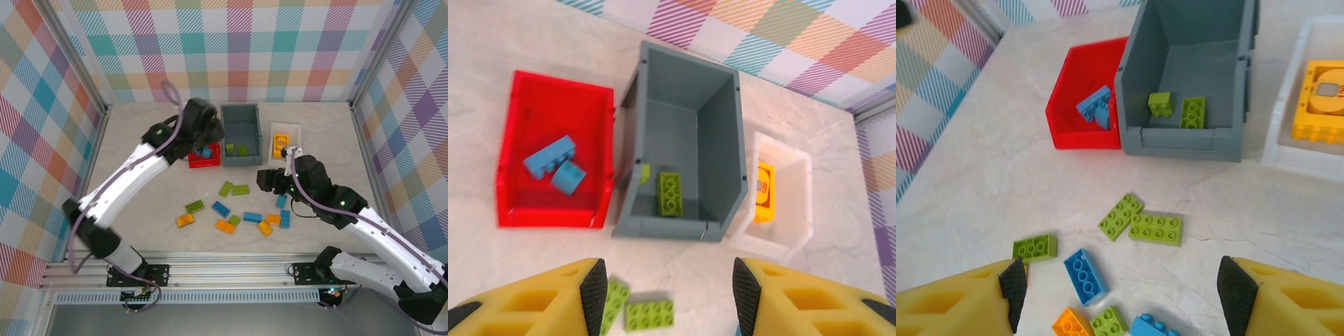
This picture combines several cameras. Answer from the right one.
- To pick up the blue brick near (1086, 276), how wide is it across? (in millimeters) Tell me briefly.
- The true width of the blue brick near (1086, 276) is 37 millimeters.
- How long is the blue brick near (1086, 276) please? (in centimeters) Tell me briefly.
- The physical length of the blue brick near (1086, 276) comes to roughly 6.6 centimeters.
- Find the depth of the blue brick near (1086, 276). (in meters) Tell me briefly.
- The camera sees the blue brick near (1086, 276) at a depth of 0.355 meters.
